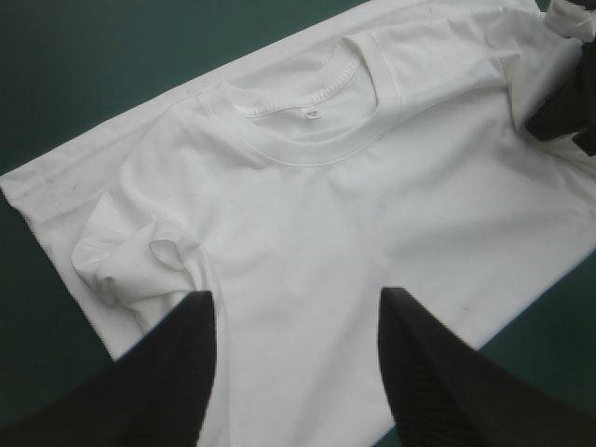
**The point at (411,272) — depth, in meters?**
Somewhere near 0.393 meters.

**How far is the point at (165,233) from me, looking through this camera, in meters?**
Maybe 0.357 meters.

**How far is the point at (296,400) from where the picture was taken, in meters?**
That's 0.353 meters.

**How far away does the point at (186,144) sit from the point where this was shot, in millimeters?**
394 millimeters.

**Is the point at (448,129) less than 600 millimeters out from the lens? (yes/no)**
Yes.

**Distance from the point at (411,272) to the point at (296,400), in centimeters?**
My estimate is 14.0 centimeters.

